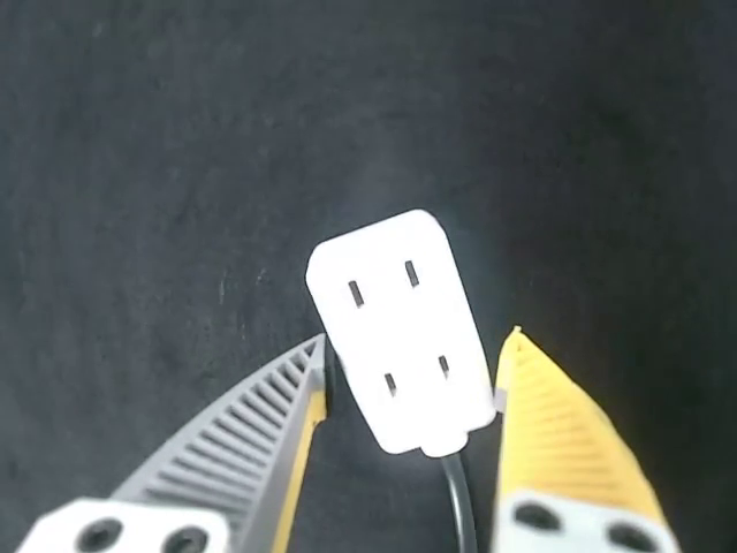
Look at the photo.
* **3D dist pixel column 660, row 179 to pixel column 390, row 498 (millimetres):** 109
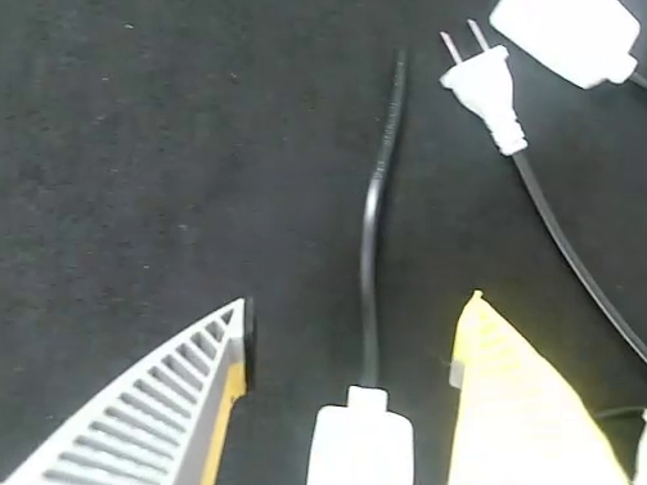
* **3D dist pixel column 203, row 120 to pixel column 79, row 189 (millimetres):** 52
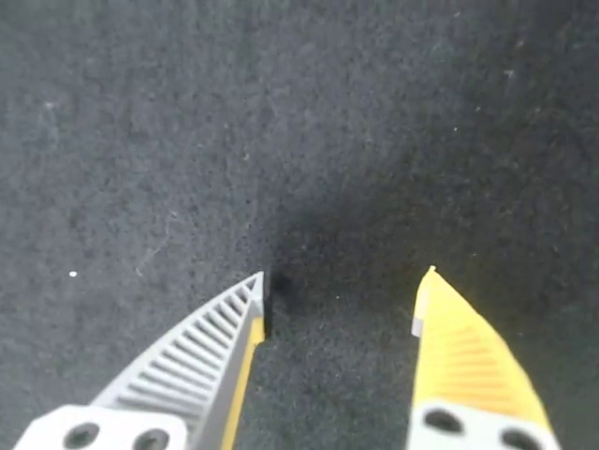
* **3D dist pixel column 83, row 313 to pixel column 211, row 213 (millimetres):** 51
